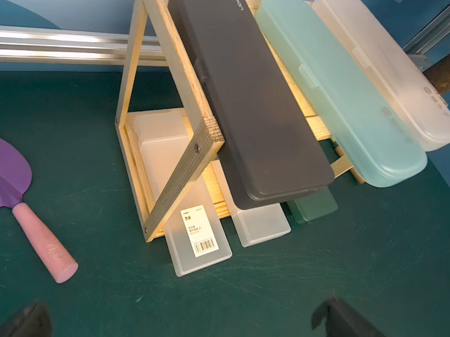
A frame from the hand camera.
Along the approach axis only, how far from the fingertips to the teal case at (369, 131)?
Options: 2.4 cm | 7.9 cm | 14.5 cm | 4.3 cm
14.5 cm

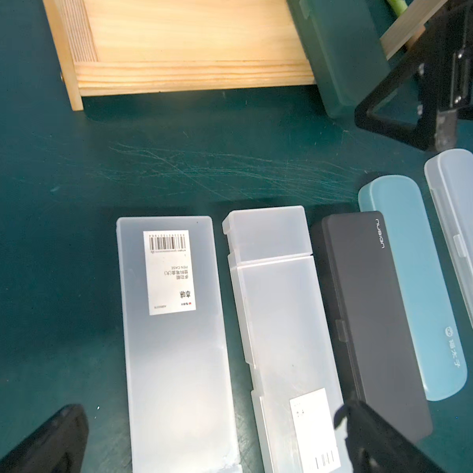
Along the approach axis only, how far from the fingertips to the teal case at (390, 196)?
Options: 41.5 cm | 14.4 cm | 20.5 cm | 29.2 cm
20.5 cm

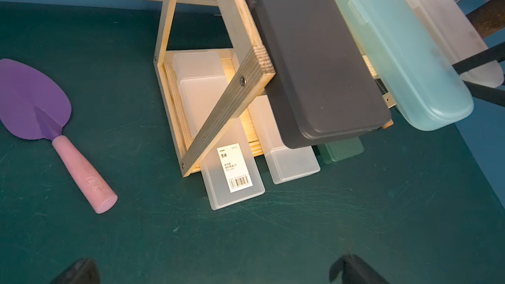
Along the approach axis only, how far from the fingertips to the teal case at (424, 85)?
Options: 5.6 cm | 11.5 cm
11.5 cm

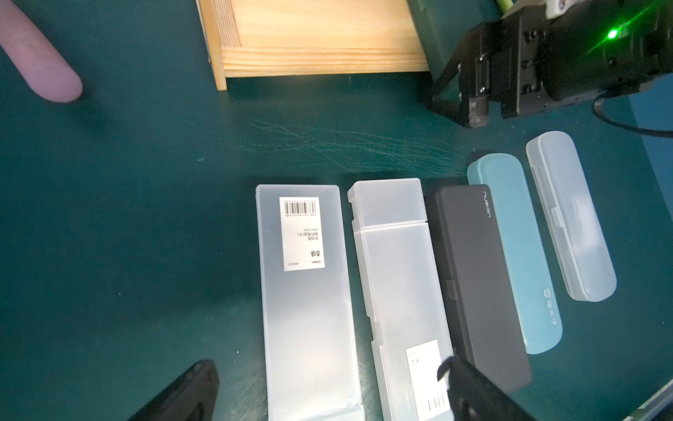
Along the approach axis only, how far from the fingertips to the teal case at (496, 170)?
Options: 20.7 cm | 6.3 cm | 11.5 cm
20.7 cm

